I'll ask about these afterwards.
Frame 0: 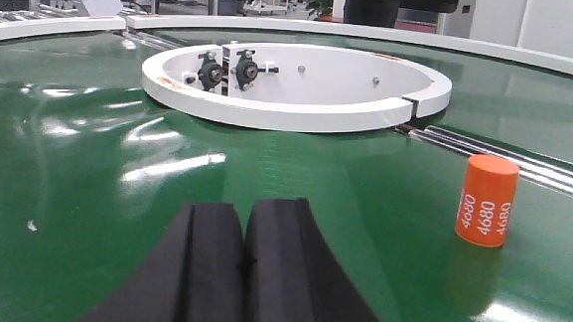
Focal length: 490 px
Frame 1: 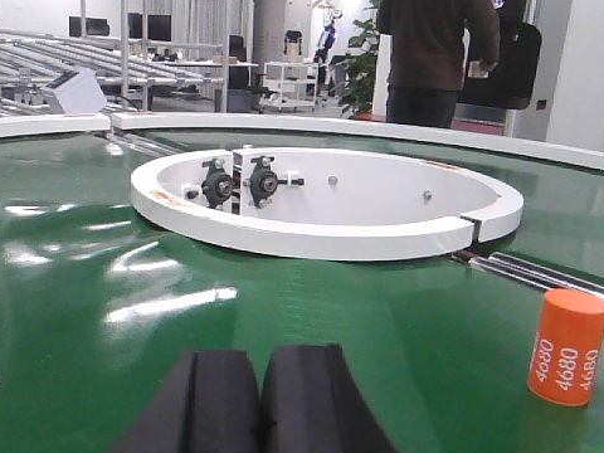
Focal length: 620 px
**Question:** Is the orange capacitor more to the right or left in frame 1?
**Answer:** right

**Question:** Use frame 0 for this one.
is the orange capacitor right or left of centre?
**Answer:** right

